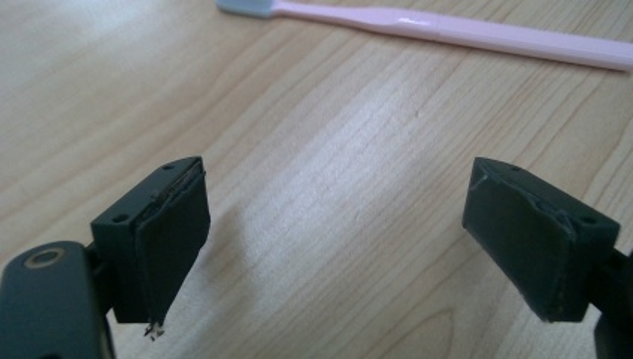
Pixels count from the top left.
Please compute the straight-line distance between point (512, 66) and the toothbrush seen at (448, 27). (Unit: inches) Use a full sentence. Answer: As the crow flies, point (512, 66) to the toothbrush seen at (448, 27) is 1.3 inches.
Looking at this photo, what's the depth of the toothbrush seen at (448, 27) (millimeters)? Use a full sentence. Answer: From where the picture was taken, the toothbrush seen at (448, 27) is about 145 millimeters away.
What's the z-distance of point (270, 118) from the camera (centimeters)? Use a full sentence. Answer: Relative to the camera, point (270, 118) sits at a depth of 13.2 centimeters.
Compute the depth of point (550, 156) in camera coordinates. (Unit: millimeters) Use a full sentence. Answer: The z-distance from the camera to point (550, 156) is 125 millimeters.
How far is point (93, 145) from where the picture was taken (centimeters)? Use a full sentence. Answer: Point (93, 145) sits 12.7 centimeters from the camera.
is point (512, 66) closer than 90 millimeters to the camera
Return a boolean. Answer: False
